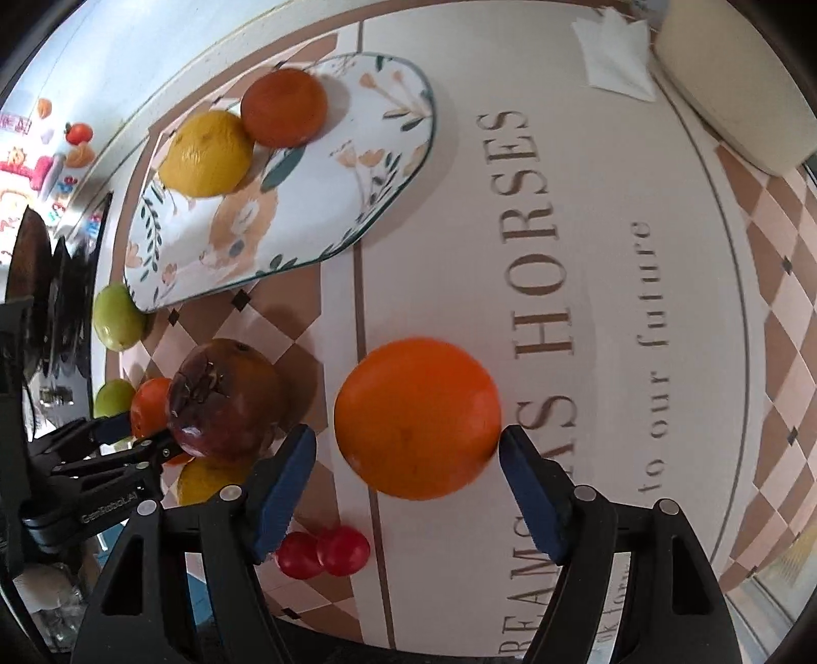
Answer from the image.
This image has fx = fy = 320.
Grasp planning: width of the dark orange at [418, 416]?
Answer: Around 62 mm, I'd say.
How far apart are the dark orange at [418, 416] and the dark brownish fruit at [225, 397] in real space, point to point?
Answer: approx 86 mm
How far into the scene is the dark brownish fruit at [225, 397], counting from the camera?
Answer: It's about 122 mm away.
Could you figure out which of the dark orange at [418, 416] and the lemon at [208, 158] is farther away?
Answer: The lemon sits farther back.
